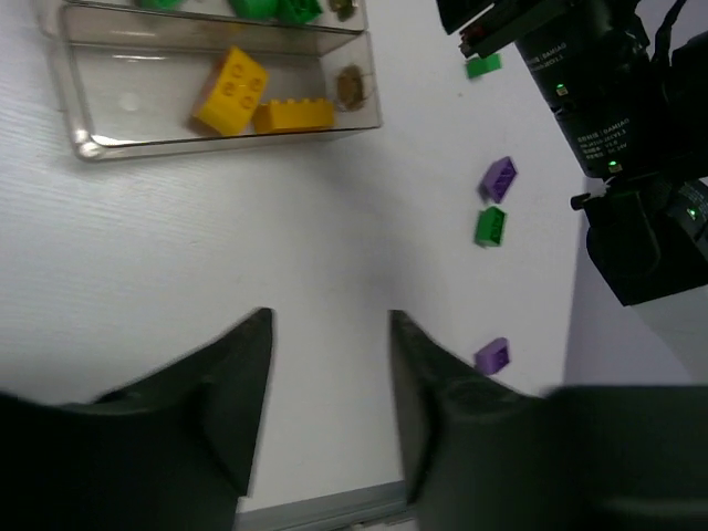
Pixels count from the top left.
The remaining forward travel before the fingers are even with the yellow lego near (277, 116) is 23 cm.
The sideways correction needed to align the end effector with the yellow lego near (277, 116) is 5 cm to the left.
